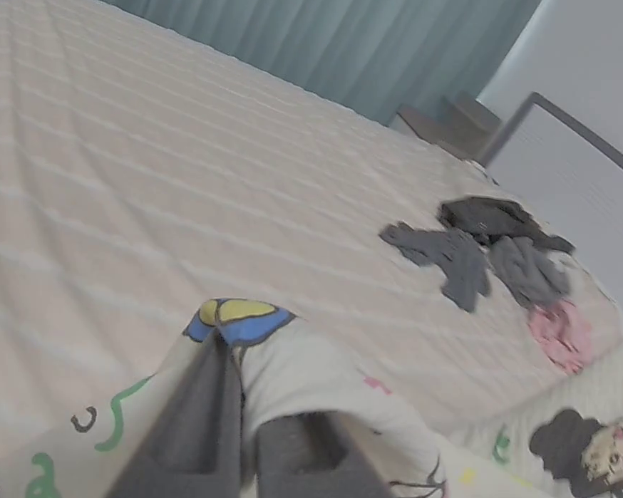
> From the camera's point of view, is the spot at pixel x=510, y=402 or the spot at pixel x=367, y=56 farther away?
spot at pixel x=367, y=56
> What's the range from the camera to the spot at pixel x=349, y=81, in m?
1.55
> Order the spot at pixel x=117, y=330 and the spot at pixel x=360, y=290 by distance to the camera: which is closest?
spot at pixel x=117, y=330
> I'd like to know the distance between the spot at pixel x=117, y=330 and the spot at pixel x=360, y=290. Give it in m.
0.38
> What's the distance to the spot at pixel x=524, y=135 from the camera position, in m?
1.52
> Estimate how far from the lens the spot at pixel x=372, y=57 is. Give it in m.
1.49
